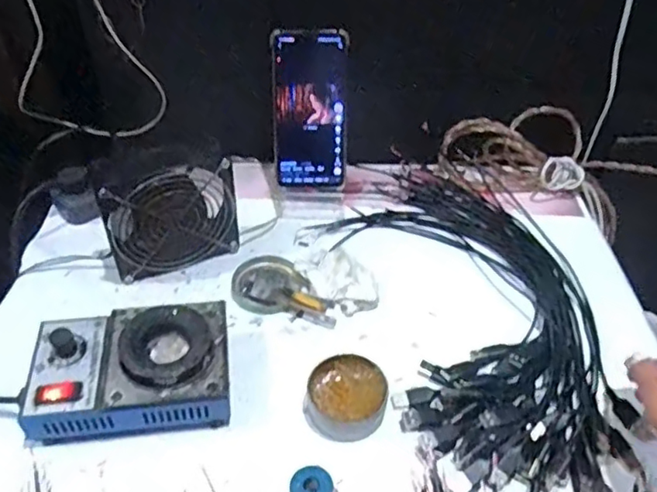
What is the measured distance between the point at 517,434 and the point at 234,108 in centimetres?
44.9

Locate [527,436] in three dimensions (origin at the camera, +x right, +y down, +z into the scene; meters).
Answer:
(0.152, 0.146, 0.460)

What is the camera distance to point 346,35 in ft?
1.983

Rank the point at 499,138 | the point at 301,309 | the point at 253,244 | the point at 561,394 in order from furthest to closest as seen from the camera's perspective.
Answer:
the point at 499,138
the point at 253,244
the point at 301,309
the point at 561,394

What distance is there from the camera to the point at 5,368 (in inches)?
20.98

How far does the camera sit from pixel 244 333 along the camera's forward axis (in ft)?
1.768

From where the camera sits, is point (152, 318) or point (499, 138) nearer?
point (152, 318)

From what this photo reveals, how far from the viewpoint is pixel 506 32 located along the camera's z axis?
25.95 inches

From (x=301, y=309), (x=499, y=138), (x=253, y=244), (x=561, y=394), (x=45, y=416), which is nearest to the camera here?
(x=45, y=416)

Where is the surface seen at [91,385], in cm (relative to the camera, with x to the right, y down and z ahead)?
(-17.8, 10.5, 45.1)

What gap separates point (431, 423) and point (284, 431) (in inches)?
4.59

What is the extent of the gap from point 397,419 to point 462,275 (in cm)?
17.4

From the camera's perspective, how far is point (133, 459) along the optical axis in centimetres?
44.7

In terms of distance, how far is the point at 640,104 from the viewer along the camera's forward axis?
0.707m

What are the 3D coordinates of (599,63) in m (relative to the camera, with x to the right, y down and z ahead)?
(0.297, -0.201, 0.659)

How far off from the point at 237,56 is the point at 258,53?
2.6 centimetres

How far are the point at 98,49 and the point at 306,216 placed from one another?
0.265 metres

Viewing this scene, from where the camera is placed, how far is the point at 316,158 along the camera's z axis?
647 mm

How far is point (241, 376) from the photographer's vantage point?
1.669ft

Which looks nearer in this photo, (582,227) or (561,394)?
(561,394)

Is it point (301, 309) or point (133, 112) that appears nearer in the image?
point (301, 309)

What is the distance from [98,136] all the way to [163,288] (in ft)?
0.607

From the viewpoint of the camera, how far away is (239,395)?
1.624 feet
